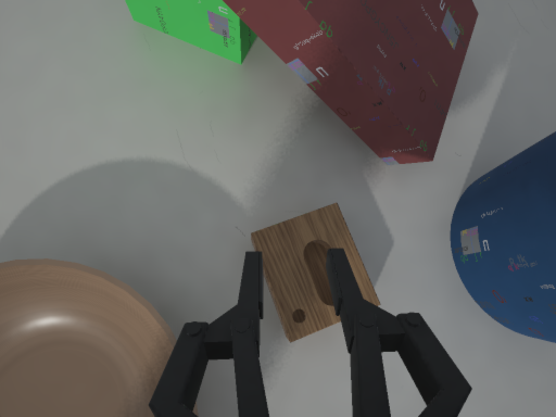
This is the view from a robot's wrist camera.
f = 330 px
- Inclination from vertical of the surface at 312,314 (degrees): 89
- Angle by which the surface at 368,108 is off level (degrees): 90
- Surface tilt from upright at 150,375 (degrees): 54
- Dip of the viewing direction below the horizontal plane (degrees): 75
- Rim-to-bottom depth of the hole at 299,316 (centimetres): 0.4
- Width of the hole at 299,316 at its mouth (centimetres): 0.8
